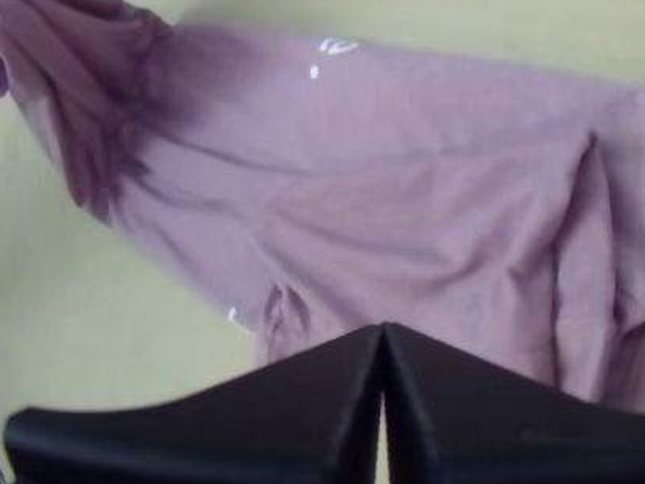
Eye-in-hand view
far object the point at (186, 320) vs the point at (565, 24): The point at (186, 320).
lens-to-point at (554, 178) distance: 19.4 cm.
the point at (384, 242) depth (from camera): 24.4 cm.
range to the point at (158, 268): 35.9 cm.
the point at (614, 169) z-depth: 19.6 cm.
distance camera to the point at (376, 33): 28.4 cm.
